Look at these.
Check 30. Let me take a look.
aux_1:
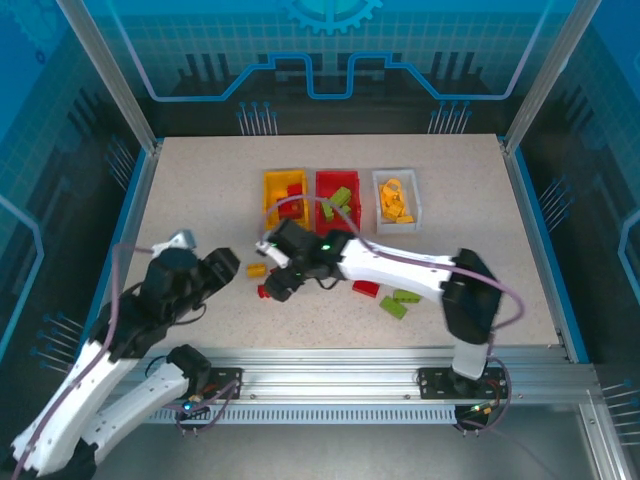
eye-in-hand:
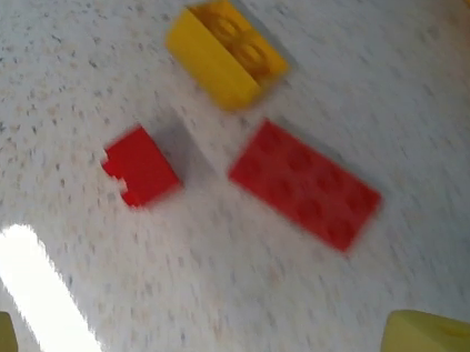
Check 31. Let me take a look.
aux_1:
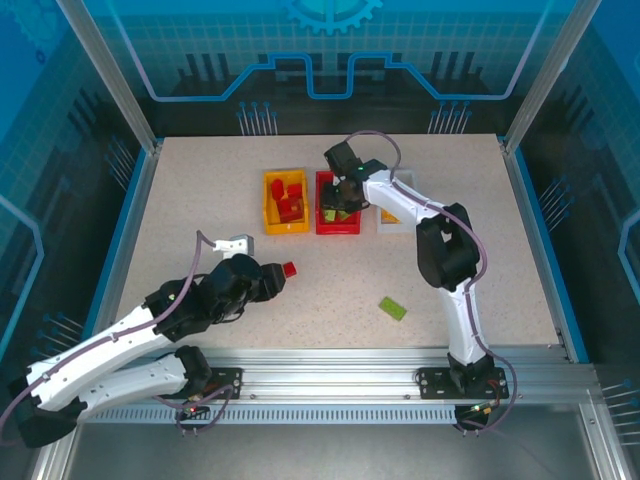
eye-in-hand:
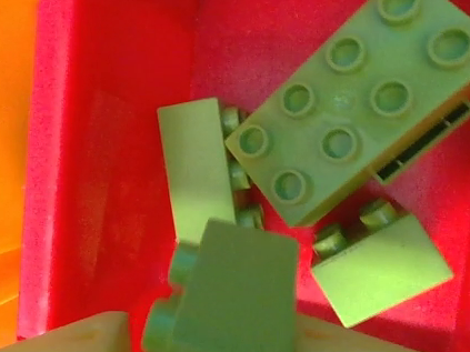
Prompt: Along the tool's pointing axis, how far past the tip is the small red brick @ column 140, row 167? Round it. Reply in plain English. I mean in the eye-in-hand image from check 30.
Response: Something like 10 centimetres.

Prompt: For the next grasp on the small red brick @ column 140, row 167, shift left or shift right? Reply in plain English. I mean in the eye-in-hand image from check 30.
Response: The answer is left.

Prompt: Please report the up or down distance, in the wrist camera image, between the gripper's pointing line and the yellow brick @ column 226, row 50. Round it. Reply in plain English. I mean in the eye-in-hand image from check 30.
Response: I'd say 4 centimetres up.

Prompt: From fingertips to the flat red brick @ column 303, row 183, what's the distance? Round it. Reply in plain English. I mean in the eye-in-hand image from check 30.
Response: About 11 centimetres from the flat red brick @ column 303, row 183.

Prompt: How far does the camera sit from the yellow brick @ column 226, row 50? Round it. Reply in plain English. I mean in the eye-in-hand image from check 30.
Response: It's about 18 centimetres away.

